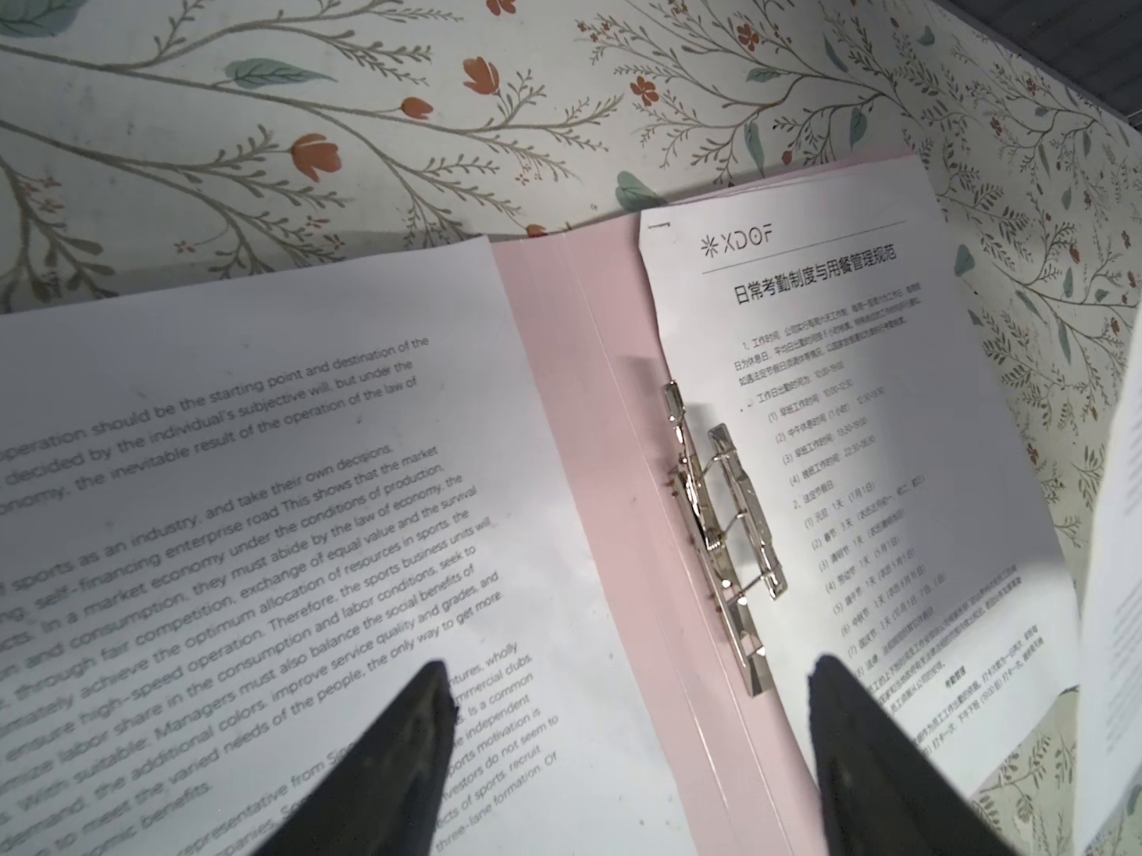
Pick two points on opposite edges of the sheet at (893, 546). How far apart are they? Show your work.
Physical size ≈ 30.1 cm
Edge pixels: (774, 188), (975, 789)
Size in pixels = √((975 - 774)² + (789 - 188)²) = 634 px
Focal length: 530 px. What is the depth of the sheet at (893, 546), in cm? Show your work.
Distance = focal length × physical size / size in pixels = 530 × 30.1 / 634 = 25.2 cm
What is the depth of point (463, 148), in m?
0.209
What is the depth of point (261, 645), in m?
0.149
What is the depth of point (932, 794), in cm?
6.4
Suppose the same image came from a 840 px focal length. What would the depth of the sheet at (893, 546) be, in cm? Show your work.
Distance = focal length × physical size / size in pixels = 840 × 30.1 / 634 = 39.9 cm
